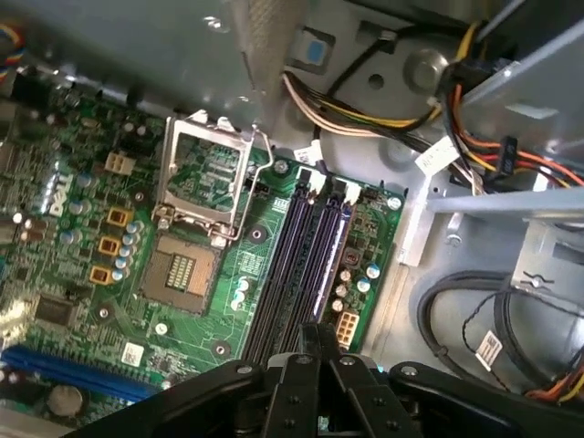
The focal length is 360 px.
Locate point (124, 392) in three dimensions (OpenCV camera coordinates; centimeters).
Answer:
(-10.0, 10.1, 21.2)

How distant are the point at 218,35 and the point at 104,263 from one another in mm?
172

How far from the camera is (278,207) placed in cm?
21.9

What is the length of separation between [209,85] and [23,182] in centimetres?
15.2

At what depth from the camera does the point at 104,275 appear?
0.703 feet

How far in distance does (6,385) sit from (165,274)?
117mm

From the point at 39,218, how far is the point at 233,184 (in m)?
0.123

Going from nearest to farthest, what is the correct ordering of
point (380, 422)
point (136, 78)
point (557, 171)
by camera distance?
1. point (380, 422)
2. point (136, 78)
3. point (557, 171)

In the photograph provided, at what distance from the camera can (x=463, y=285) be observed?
0.737ft

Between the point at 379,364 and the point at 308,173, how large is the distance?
0.444ft

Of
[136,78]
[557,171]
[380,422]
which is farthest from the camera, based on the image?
[557,171]

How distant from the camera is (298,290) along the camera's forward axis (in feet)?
0.703

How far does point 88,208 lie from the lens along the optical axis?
21.6cm

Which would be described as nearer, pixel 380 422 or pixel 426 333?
pixel 380 422

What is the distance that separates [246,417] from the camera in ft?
0.328

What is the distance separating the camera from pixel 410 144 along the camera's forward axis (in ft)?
0.706

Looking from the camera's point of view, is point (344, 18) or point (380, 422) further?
point (344, 18)

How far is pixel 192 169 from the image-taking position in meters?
0.217

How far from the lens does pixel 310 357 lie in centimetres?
11.5

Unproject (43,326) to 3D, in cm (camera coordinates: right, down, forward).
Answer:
(-15.4, 6.3, 21.9)

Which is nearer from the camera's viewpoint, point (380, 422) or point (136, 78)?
point (380, 422)

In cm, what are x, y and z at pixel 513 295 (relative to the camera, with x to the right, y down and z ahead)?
(14.4, 4.7, 23.3)

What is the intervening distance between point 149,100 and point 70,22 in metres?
0.097
